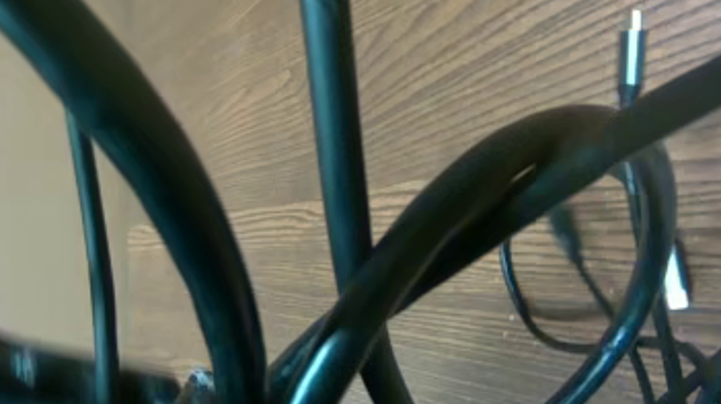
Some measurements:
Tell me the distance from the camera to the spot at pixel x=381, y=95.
0.494 m.

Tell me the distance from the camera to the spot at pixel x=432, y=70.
0.453 m.

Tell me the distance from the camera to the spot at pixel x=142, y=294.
0.895 m.

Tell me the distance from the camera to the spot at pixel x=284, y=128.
0.605 m.

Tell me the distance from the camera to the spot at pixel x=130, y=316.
0.932 m.

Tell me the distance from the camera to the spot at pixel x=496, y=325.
0.406 m.

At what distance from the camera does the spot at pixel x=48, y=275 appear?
0.900 m.

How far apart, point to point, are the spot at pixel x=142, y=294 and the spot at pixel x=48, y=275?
0.143 m.

